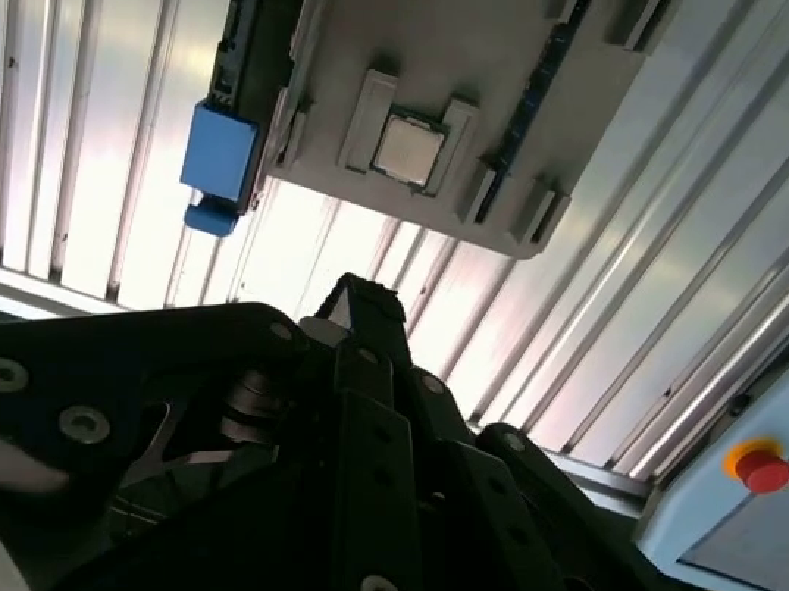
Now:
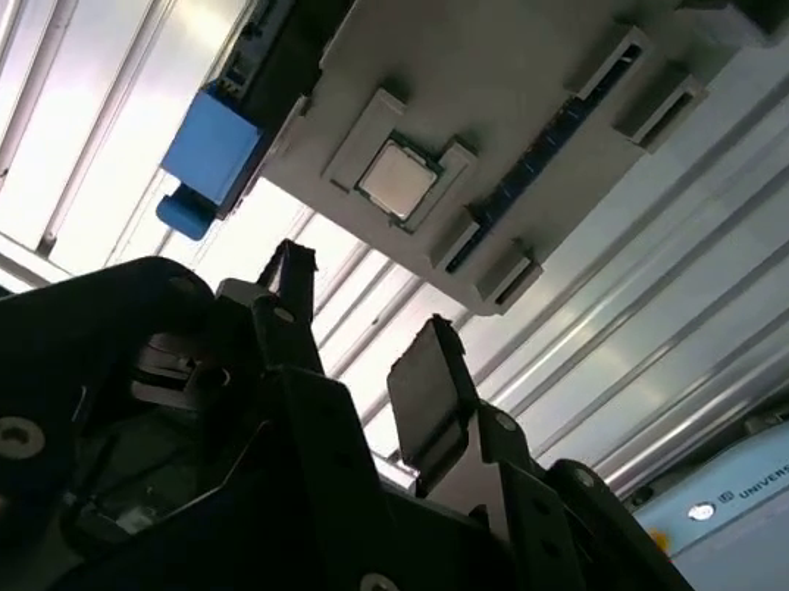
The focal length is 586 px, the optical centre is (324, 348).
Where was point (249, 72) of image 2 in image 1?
[233, 80]
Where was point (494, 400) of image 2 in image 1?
[556, 342]
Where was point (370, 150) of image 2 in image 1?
[376, 129]
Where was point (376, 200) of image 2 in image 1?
[393, 174]
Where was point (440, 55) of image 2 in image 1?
[418, 23]
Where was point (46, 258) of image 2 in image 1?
[114, 303]
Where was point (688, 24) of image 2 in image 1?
out of view
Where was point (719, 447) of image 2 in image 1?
out of view
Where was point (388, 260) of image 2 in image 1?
[419, 229]
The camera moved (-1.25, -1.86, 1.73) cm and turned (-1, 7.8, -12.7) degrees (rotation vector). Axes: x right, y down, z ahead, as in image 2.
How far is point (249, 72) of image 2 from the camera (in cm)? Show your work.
Same point in image 1: (233, 80)
Lens distortion: small
Corrected for the turn = (233, 80) rotated by (1, -7.8, 12.7) degrees = (214, 38)
Disparity in x = 214 − 249 = -35 px
Pixels from centre = 214 − 324 = -110 px
Depth = (focal length × move right − pixels from centre × move ahead) / disparity = (586 × (-1.25) − (-110) × 1.73) / (-35) = (-732.5 − (-190.3)) / (-35) = -542.2 / (-35) = 15.5 cm
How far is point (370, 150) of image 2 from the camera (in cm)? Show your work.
Same point in image 1: (376, 129)
Lens distortion: small
Corrected for the turn = (376, 129) rotated by (1, -7.8, 12.7) degrees = (345, 127)
Disparity in x = 345 − 370 = -25 px
Pixels from centre = 345 − 324 = 21 px
Depth = (focal length × move right − pixels from centre × move ahead) / disparity = (586 × (-1.25) − 21 × 1.73) / (-25) = (-732.5 − 36.33) / (-25) = -768.83 / (-25) = 30.8 cm
